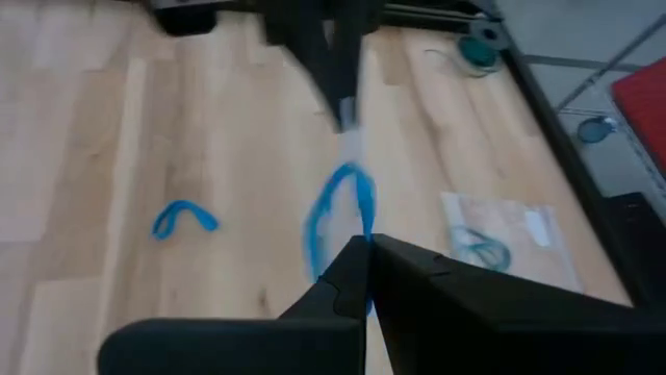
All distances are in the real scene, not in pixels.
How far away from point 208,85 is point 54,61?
15.6cm

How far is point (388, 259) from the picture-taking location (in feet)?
0.282

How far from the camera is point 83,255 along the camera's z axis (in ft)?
0.907

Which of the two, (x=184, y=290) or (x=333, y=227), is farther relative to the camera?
(x=333, y=227)

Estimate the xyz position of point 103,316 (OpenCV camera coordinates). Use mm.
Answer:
(-180, 99, 260)

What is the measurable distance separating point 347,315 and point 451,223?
34.1 cm

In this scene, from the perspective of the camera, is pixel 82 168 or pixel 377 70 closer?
pixel 82 168

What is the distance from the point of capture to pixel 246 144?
36.2cm

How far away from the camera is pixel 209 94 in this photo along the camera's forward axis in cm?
38.1

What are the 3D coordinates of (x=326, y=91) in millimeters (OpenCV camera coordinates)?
(-4, -47, 163)

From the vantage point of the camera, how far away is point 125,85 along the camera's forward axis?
1.181ft

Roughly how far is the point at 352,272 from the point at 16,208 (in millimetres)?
339

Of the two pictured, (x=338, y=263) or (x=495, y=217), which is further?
(x=495, y=217)

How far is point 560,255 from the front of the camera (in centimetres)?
39.1

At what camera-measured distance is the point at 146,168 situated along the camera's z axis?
1.061 feet

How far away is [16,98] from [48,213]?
0.435 feet

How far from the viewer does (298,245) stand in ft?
1.061
